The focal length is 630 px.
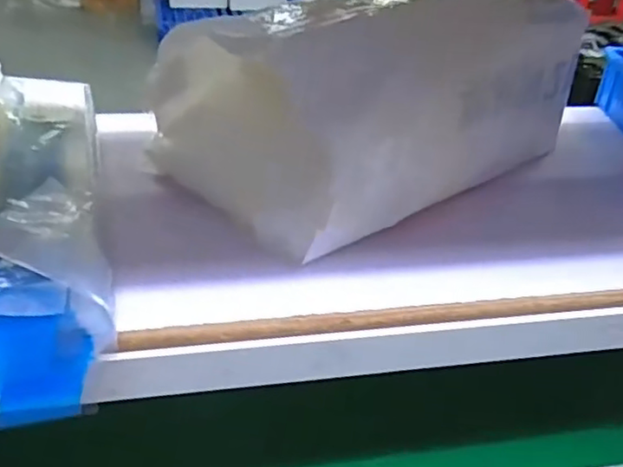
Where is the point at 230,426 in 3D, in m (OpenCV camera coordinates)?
(-0.087, 0.209, 0.680)

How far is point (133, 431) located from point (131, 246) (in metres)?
0.288

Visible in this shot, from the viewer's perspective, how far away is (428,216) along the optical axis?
48.2 cm

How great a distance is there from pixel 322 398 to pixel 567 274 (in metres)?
0.347

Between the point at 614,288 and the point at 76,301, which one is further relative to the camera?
the point at 614,288

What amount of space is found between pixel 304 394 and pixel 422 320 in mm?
324

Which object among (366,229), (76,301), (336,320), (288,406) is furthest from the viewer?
(288,406)

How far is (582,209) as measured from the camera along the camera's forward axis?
1.704 feet

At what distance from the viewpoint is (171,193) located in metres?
0.489

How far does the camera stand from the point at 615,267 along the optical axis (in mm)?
472

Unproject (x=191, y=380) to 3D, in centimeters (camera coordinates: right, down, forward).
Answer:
(-8.1, 9.9, 42.4)

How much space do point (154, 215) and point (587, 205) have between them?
0.350 metres

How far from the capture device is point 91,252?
1.230ft

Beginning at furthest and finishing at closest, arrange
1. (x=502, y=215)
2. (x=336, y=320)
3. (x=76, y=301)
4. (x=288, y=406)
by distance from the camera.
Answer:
(x=288, y=406)
(x=502, y=215)
(x=336, y=320)
(x=76, y=301)

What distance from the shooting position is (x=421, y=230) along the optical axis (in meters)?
0.468

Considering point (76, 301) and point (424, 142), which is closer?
point (76, 301)

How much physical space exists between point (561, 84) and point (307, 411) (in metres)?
0.428

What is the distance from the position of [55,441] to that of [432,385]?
1.389 ft

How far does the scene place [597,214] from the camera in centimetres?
51.9

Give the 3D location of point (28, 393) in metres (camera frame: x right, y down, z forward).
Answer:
(-0.151, 0.086, 0.334)

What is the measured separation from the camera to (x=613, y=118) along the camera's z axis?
26.51 inches

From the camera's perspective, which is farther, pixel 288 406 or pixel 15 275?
pixel 288 406

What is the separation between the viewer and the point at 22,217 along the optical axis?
1.346 ft
